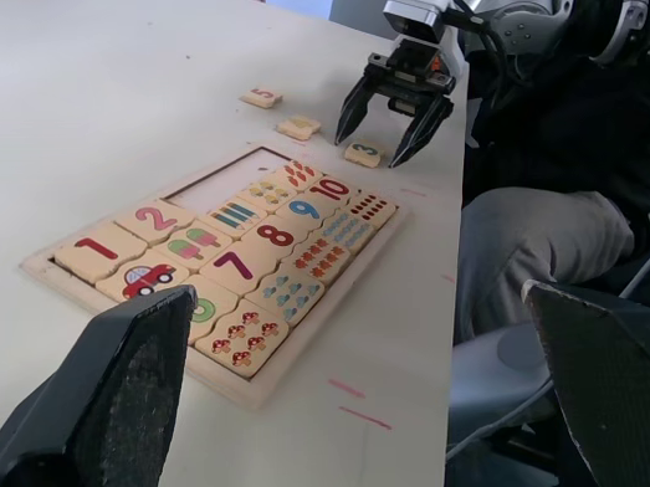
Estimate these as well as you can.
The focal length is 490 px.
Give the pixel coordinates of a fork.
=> Fork not found.
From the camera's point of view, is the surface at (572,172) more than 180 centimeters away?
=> No.
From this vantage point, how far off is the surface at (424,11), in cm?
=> 36.4 centimeters.
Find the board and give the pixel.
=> (230,260)
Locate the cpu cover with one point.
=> Can't see any cpu cover.
